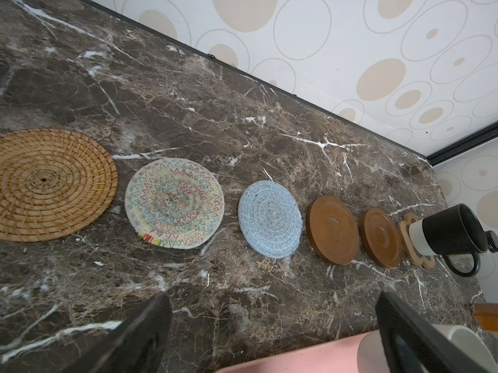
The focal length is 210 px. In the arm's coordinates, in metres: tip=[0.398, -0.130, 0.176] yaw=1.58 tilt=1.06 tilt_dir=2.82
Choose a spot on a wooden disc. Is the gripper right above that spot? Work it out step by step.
Wooden disc: at (331, 228)
Where the gripper would land: (193, 310)
Offset right in the picture ≈ 0.203 m
Offset up in the picture ≈ 0.111 m
Picture right, in the arm's axes = (cos(yaw), sin(yaw)) = (cos(1.58), sin(1.58)) = (-0.009, 1.000)
Picture up, in the arm's axes = (-sin(yaw), cos(yaw)) = (-1.000, -0.009)
Move = offset right · picture right + offset up · picture up = 0.203 · (-0.009, 1.000) + 0.111 · (-1.000, -0.009) = (-0.113, 0.202) m
New position = tip + move = (0.398, -0.130) + (-0.113, 0.202) = (0.285, 0.072) m
Distance to move = √((-0.113)² + 0.202²) = 0.231 m
Lined up (within 0.02 m)? 0.231 ≥ 0.02, so no
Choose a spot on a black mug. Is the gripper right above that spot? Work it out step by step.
Black mug: at (448, 233)
Where the gripper would land: (193, 310)
Offset right in the picture ≈ 0.427 m
Offset up in the picture ≈ 0.114 m
Picture right, in the arm's axes = (cos(yaw), sin(yaw)) = (cos(1.58), sin(1.58)) = (-0.009, 1.000)
Picture up, in the arm's axes = (-sin(yaw), cos(yaw)) = (-1.000, -0.009)
Move = offset right · picture right + offset up · picture up = 0.427 · (-0.009, 1.000) + 0.114 · (-1.000, -0.009) = (-0.118, 0.426) m
New position = tip + move = (0.398, -0.130) + (-0.118, 0.426) = (0.280, 0.296) m
Distance to move = √((-0.118)² + 0.426²) = 0.442 m
Lined up (within 0.02 m)? 0.442 ≥ 0.02, so no
